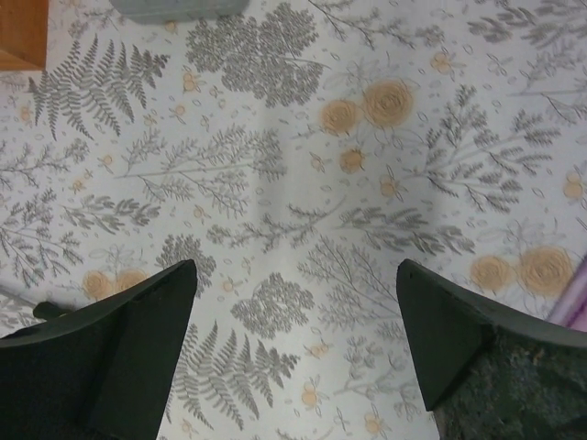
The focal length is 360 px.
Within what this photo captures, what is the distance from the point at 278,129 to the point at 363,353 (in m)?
0.206

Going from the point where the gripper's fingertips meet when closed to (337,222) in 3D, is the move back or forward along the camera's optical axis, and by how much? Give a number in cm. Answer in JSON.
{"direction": "forward", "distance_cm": 15.6}

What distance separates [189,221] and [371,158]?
172 millimetres

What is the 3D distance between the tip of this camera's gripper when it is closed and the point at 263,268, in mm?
173

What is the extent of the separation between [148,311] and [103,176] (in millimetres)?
293

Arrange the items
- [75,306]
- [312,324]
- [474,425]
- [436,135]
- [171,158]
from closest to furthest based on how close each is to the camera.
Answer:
[474,425] < [436,135] < [312,324] < [171,158] < [75,306]

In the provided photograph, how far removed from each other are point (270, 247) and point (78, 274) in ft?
0.655

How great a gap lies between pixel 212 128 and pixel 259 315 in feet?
0.568

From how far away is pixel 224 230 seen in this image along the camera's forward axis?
1.064 ft

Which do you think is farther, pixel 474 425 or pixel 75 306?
pixel 75 306

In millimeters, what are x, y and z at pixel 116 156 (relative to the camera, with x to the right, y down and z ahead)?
(-173, -65, 342)

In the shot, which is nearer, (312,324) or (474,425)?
(474,425)

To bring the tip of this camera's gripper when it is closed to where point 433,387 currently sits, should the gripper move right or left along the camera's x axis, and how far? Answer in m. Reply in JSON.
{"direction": "right", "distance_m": 0.042}

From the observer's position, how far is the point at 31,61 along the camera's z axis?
340mm

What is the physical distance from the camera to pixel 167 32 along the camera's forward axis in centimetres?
33.0

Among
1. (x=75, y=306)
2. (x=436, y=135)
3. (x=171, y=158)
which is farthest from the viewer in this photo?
(x=75, y=306)

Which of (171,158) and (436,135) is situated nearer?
(436,135)

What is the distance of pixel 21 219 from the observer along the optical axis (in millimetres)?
365

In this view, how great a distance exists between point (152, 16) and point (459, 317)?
1.209 feet

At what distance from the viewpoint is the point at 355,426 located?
0.307 meters

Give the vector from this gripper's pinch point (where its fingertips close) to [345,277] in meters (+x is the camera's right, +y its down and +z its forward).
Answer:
(0.042, 0.027, 0.156)

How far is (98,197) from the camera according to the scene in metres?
0.347

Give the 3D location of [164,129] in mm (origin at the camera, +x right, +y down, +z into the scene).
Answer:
(-123, -88, 332)

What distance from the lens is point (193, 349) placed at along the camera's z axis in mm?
333

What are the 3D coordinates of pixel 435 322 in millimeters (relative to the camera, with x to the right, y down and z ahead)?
(41, 29, 106)

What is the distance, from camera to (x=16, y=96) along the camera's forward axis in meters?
0.362

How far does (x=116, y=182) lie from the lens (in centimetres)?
34.3
